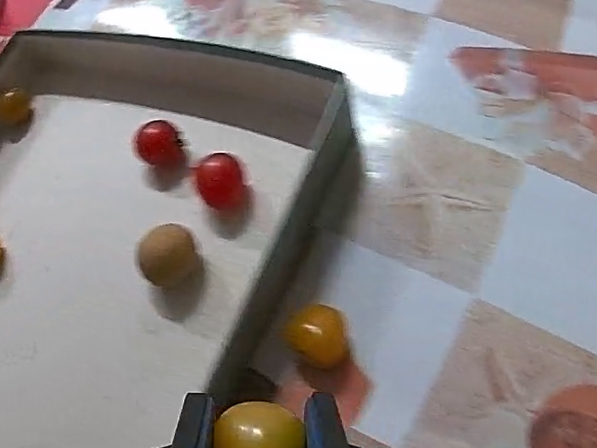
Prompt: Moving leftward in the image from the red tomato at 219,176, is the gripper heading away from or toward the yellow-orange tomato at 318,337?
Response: away from

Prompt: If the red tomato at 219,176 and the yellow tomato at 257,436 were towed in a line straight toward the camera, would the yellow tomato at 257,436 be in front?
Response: yes

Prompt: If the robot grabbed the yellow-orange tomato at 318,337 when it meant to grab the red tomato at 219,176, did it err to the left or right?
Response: right

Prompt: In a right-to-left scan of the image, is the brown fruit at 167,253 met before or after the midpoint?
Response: after

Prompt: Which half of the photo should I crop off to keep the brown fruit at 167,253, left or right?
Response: right

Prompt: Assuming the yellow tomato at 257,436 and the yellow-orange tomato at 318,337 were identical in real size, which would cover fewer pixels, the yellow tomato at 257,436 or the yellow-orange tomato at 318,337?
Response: the yellow-orange tomato

